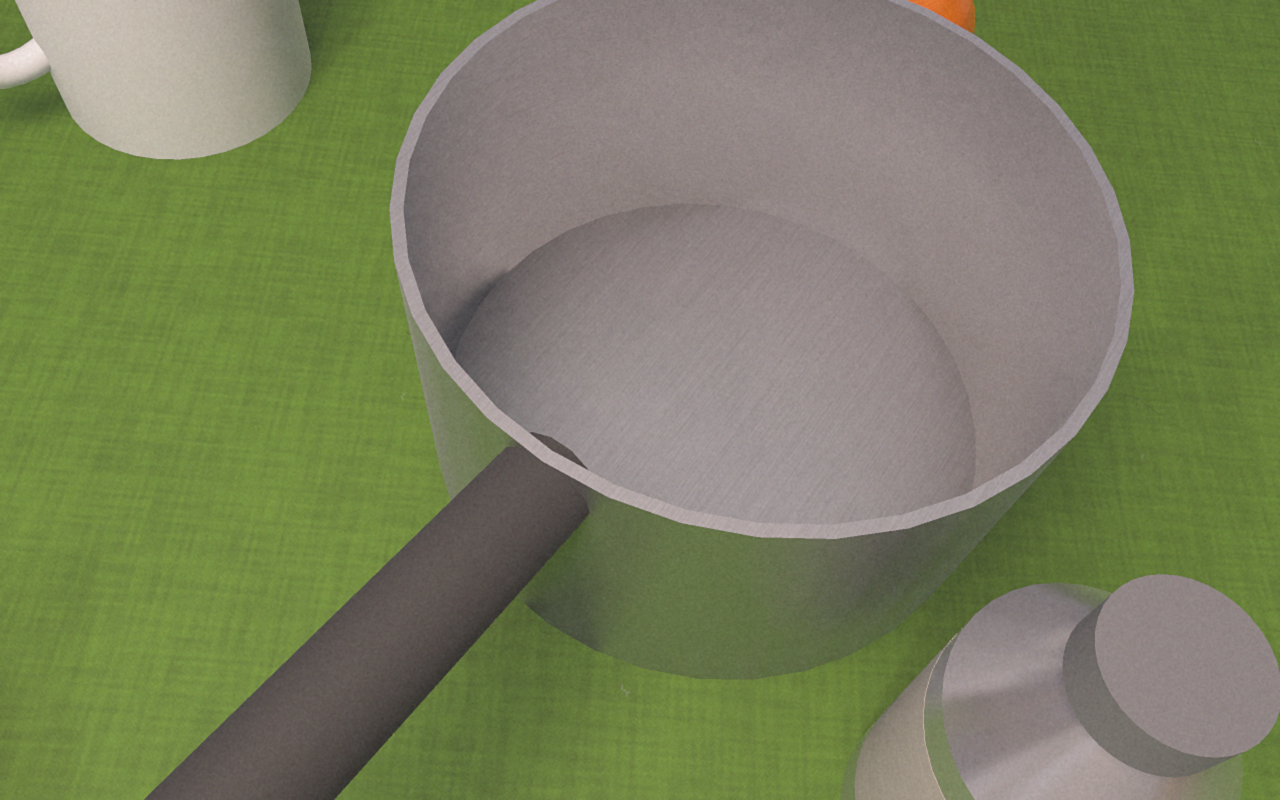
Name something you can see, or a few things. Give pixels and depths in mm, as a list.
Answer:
- pot (708,349): 343 mm

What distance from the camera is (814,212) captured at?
14.41 inches

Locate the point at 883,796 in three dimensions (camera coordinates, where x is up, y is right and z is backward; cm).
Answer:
(-8.7, 5.3, -24.3)

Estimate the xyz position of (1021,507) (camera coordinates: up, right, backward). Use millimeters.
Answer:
(-32, 112, -327)

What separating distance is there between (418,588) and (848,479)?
16.3 cm

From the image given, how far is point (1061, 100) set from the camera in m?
0.42

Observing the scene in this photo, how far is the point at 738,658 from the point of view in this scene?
277 millimetres

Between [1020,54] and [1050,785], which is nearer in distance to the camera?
[1050,785]

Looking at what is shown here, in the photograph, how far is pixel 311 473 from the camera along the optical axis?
31.5cm

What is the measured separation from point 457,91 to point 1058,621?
183 mm

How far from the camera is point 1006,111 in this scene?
0.29 m

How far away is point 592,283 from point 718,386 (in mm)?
54

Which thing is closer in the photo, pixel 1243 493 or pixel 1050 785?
pixel 1050 785

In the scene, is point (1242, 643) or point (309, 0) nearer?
point (1242, 643)

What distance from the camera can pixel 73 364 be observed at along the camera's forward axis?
1.076 feet

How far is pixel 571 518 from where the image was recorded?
0.22 metres

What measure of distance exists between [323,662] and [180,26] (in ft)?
0.76

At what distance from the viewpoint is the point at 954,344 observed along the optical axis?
0.35 meters
